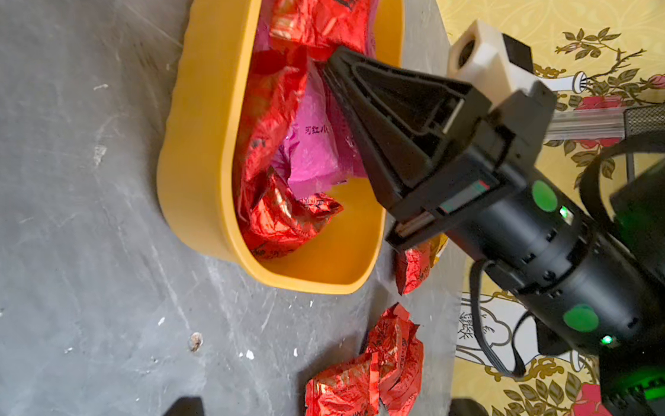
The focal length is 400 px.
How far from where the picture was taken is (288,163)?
0.239 m

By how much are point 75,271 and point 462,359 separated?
2.617ft

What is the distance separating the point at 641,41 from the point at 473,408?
31.78 inches

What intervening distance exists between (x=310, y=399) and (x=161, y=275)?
0.557ft

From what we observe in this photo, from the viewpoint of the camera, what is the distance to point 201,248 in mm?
206

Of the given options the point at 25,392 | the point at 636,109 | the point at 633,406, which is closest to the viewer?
the point at 25,392

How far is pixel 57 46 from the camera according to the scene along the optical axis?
0.162 metres

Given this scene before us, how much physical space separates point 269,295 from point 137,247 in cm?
11.3

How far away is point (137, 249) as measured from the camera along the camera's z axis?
0.198 meters

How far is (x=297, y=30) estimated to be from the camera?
221 mm

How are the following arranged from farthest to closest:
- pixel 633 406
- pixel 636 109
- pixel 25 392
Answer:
pixel 636 109, pixel 633 406, pixel 25 392

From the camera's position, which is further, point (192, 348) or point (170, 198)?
point (192, 348)

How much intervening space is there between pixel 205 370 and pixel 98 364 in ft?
0.227

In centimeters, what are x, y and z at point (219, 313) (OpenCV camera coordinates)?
(-7.1, 6.1, 24.8)

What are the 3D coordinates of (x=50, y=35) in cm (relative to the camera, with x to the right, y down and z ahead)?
(-11.8, -6.8, 15.9)

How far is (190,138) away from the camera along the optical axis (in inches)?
7.15

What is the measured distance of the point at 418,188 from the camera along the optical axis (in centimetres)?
20.1

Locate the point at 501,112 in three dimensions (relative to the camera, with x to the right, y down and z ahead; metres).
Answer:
(0.078, -0.041, 0.185)

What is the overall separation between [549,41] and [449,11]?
0.186 m

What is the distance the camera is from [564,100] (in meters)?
0.839

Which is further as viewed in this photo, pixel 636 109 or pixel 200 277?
pixel 636 109

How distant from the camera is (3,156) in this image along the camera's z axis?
0.485 feet

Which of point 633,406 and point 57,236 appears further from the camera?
point 633,406
